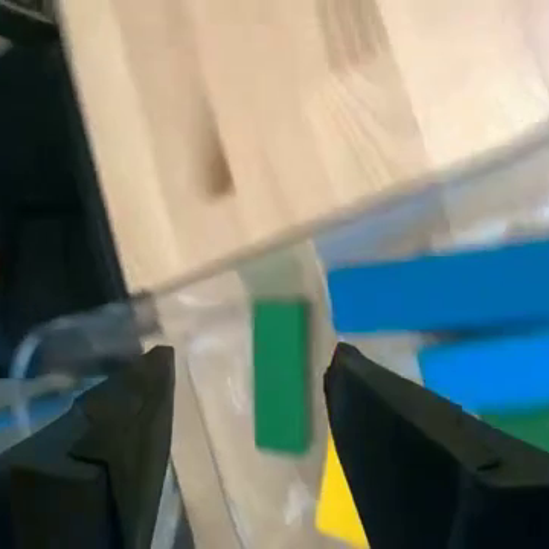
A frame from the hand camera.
The along-axis distance from the fingertips to the green block works out to 114 mm.
Aligning the TCP with the green block requires a shift to the right.
To face the green block head-on, the arm should shift in its camera frame down.
